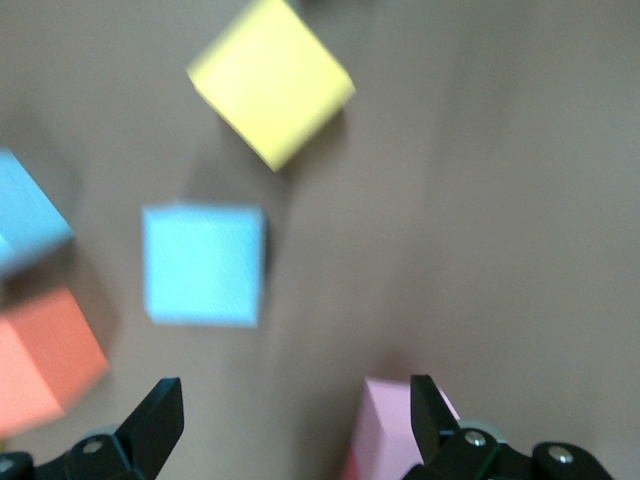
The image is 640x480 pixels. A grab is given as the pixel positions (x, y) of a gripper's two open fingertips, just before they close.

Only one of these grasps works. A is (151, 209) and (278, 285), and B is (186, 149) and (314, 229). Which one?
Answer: A

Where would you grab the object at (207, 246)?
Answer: [[159, 203], [261, 309]]

